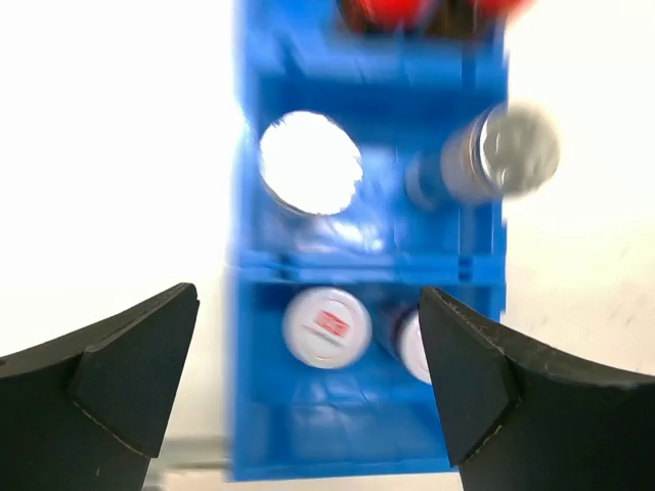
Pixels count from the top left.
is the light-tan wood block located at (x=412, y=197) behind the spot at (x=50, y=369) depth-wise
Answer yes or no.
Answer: I can't see the light-tan wood block here.
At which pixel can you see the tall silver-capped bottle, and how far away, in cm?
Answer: (x=307, y=161), 26cm
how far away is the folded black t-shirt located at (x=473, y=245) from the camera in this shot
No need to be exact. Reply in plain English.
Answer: I don't see any folded black t-shirt in this image.
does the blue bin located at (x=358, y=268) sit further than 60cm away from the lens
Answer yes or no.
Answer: no
